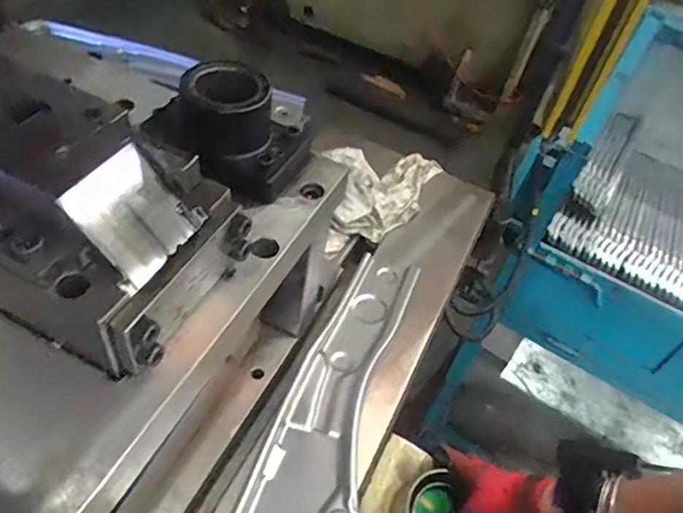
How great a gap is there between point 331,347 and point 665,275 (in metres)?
0.787

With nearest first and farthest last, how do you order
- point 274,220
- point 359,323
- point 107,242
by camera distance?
point 107,242 < point 274,220 < point 359,323

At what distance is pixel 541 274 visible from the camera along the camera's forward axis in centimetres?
99.9

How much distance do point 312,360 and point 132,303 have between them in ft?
1.044

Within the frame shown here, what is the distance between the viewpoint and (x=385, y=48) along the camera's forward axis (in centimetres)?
264.5

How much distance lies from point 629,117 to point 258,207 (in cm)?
106.6

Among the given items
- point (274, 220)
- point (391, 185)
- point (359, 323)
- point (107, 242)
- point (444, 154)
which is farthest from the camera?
point (444, 154)

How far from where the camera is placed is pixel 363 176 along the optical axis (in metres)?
0.760

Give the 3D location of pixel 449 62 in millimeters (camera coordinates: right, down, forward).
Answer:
(455, -813, 2401)

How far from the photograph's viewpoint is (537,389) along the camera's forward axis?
1.609 m

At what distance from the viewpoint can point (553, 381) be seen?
1.629 meters

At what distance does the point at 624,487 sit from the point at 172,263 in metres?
0.380

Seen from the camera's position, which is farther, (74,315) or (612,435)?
(612,435)

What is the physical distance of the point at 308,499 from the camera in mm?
567

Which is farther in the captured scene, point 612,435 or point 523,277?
point 612,435

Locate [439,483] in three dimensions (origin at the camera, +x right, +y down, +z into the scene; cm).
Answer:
(9.7, 22.5, 56.8)

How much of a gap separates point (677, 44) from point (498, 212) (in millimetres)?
515

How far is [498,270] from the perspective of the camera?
1.042 meters

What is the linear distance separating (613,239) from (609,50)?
36.9 centimetres

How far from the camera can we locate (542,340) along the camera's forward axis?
1111 millimetres

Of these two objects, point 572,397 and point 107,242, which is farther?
point 572,397

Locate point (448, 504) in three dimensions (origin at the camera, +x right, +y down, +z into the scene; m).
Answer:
(0.105, 0.243, 0.562)

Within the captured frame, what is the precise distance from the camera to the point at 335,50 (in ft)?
8.367
